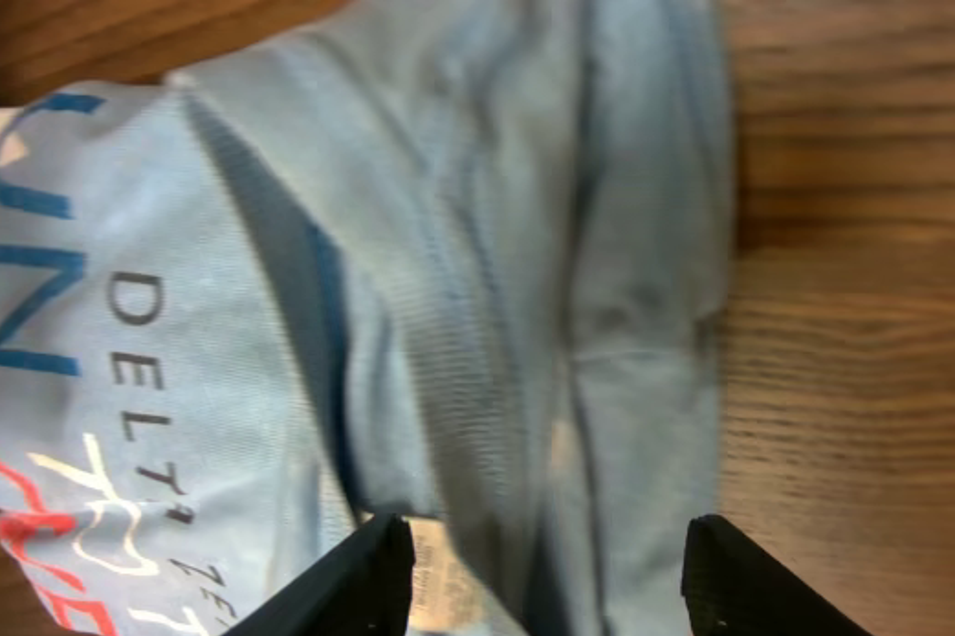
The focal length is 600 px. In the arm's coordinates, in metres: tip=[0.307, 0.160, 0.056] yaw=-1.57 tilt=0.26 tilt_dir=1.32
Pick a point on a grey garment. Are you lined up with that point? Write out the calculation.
Grey garment: at (415, 191)
Going straight down, the gripper lands at: (582, 450)
Error right in the image ≈ -0.027 m
Error up in the image ≈ 0.053 m
Image right, in the arm's axes = (cos(yaw), sin(yaw)) = (cos(-1.57), sin(-1.57)) = (0.001, -1.000)
Image up, in the arm's axes = (-sin(yaw), cos(yaw)) = (1.000, 0.001)
Move = error right × image right + error up × image up = -0.027 × (0.001, -1.000) + 0.053 × (1.000, 0.001) = (0.053, 0.027) m
Target = tip + move = (0.307, 0.160) + (0.053, 0.027) = (0.360, 0.187) m
Distance to move = √(0.053² + 0.027²) = 0.059 m
Lined up (within 0.02 m)? 0.059 ≥ 0.02, so no
